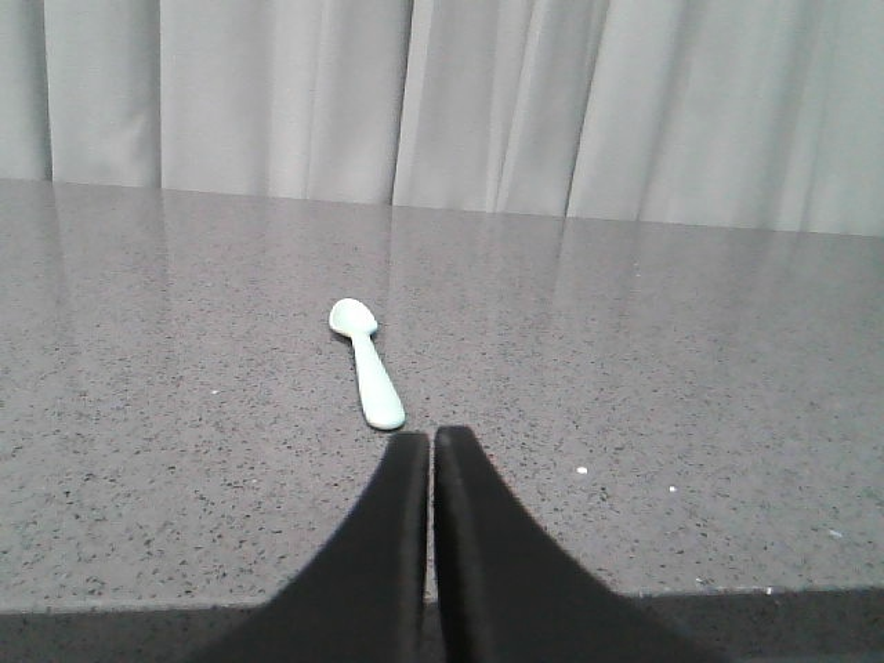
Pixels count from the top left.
fingertip distance (the spoon at 351,318): 13.8 inches.
